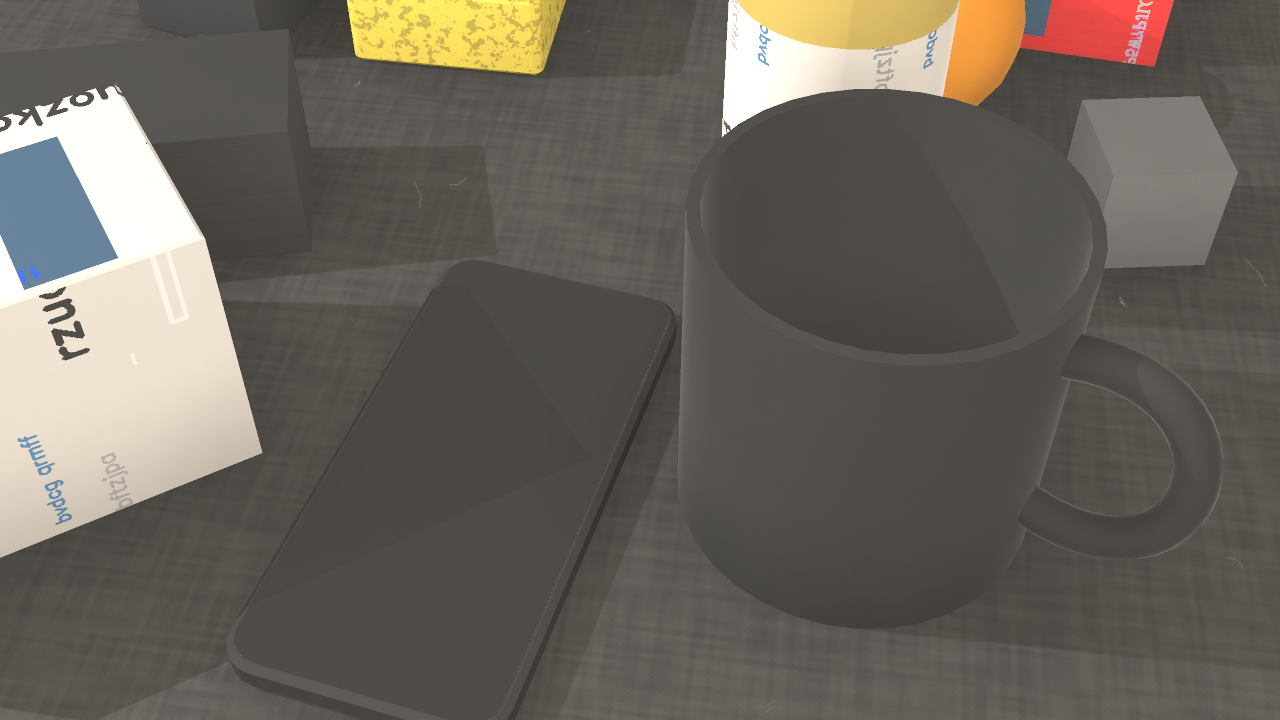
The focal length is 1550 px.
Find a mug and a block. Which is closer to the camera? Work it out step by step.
Mug: at (893, 438), depth ≈ 31.0 cm
Block: at (1154, 177), depth ≈ 42.0 cm
Compare the depths: 31.0 < 42.0
Closer to the camera: mug
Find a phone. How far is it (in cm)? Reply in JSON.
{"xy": [458, 501], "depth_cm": 37.4}
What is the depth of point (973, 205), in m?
0.365
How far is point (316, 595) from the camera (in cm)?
35.5
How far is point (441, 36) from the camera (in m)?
0.499
